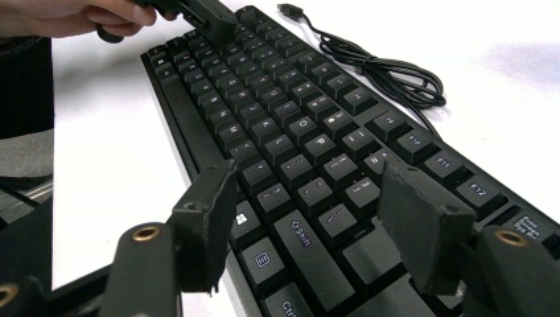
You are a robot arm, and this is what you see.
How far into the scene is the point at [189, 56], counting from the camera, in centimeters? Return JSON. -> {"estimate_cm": 26.0}
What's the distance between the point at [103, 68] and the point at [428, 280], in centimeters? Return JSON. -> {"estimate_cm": 35.2}
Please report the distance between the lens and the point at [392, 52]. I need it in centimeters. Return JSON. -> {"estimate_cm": 24.3}
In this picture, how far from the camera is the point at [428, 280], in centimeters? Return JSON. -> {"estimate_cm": 7.0}
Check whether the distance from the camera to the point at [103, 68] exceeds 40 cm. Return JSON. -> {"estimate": false}
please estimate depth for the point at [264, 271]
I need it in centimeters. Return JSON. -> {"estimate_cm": 12.6}
